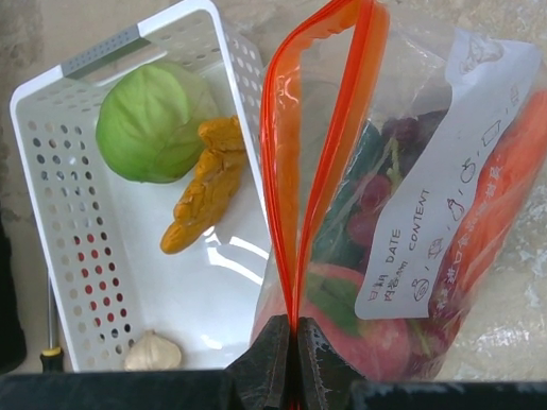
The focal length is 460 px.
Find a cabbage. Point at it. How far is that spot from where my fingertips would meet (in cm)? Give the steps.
Where the fingertips would meet: at (294, 328), depth ≈ 14.6 cm
Cabbage: at (159, 102), depth ≈ 33.1 cm
Forward = object depth − fingertip depth = 33.1 − 14.6 = 18.5 cm
Right of the fingertips ≈ -10.0 cm
Down from the fingertips ≈ -11.7 cm
Total distance = √(forward² + right² + down²) = √(18.5² + (-10.0)² + (-11.7)²) = 24.1 cm
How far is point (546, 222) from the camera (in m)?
0.323
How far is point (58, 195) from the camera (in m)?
0.407
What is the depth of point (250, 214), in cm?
40.2
